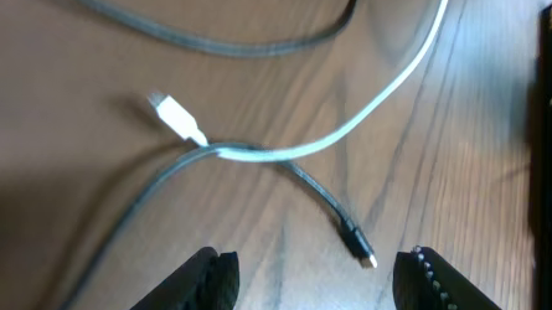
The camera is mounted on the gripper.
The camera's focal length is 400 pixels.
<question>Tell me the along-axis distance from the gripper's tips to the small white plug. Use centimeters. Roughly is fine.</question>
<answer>12cm.</answer>
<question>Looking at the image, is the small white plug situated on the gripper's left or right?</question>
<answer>Left.</answer>
